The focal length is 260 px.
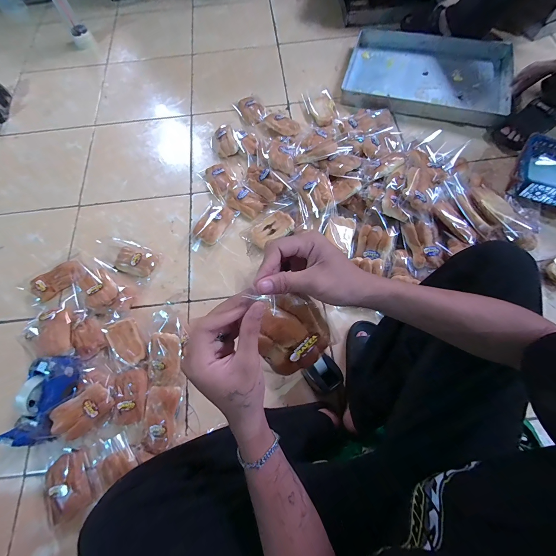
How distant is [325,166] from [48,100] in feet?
4.285

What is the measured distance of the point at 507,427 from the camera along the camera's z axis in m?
0.389

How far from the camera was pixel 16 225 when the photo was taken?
91.5cm

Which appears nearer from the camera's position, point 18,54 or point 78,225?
point 78,225

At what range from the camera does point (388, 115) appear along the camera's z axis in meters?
1.027

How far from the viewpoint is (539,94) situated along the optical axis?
3.035 feet

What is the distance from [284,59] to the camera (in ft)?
3.981

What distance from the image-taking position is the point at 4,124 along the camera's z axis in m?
1.145

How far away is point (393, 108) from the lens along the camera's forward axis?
1.018 meters

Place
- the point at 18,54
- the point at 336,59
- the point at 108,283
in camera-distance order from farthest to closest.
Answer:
the point at 18,54 → the point at 336,59 → the point at 108,283

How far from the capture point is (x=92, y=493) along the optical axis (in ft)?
2.066

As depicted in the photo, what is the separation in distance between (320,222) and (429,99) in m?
0.778

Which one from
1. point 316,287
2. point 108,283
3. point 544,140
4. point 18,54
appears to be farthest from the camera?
point 18,54

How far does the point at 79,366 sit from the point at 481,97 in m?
1.685

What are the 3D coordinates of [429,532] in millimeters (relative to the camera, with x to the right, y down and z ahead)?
(161, 270, 280)

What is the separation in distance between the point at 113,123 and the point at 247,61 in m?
0.642

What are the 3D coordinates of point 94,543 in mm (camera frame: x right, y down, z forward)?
(-211, 306, 303)

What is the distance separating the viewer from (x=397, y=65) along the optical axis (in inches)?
43.80

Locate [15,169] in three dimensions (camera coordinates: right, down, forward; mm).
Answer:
(-1014, -417, 1018)

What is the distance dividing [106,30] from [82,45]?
16.4 centimetres

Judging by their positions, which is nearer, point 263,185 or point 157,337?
point 157,337

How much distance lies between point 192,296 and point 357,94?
1012 millimetres

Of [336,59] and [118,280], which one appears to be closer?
[118,280]
